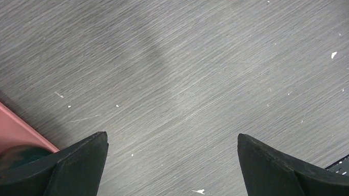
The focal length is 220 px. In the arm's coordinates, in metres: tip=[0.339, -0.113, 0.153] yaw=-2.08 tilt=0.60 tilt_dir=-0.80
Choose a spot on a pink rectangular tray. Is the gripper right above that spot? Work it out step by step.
Pink rectangular tray: pixel (4, 119)
Spot straight below the gripper: (151, 91)
Gap right in the picture: about -0.171 m
Gap up in the picture: about -0.026 m
Picture right, in the arm's axes = (cos(yaw), sin(yaw)) = (cos(-2.08), sin(-2.08)) = (-0.487, -0.873)
Picture up, in the arm's axes = (-sin(yaw), cos(yaw)) = (0.873, -0.487)
Move = gap right * picture right + gap up * picture up = -0.171 * (-0.487, -0.873) + (-0.026) * (0.873, -0.487) = (0.061, 0.162) m
Target = tip + move = (0.339, -0.113) + (0.061, 0.162) = (0.400, 0.049) m
Distance to move = sqrt(0.061^2 + 0.162^2) = 0.173 m
Lined up (within 0.02 m)? 0.173 >= 0.02, so no
